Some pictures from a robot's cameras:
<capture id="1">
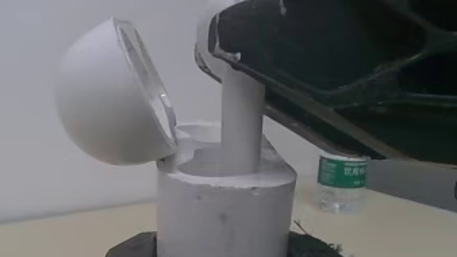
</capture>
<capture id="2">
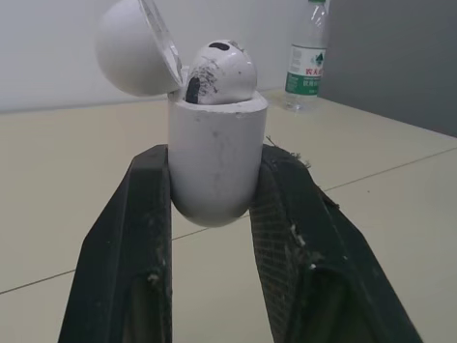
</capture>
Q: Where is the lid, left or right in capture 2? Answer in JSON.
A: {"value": "left"}
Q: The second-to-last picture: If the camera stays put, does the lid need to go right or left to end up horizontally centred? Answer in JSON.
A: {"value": "right"}
